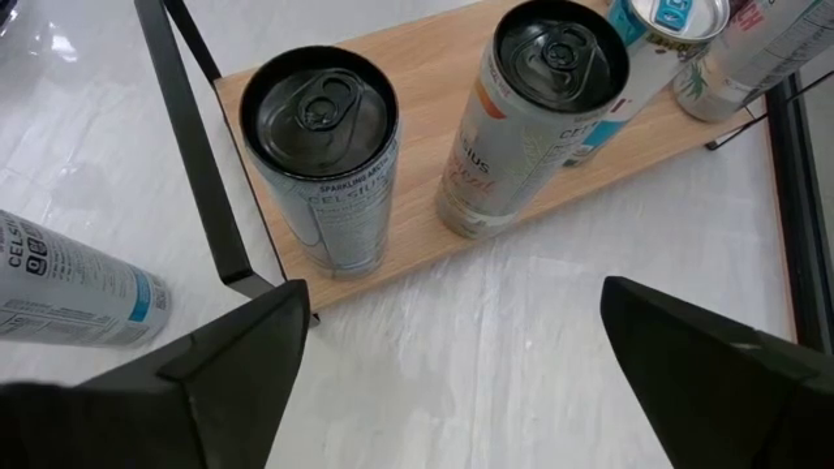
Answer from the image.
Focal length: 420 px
The canned beverage at (319, 116): does the gripper go up or down in its camera picture to point straight at it? Answer: Needs to go up.
How far away along the pointing direction is the canned beverage at (319, 116) from the gripper fingertips? Answer: 56 mm forward.
Estimate the straight-line distance from the gripper tips to the can at (80, 298). Answer: Roughly 211 mm.
Which way, and how far, should the hand shift sideways to be centered on the canned beverage at (319, 116)? Answer: Maybe 44 mm left.
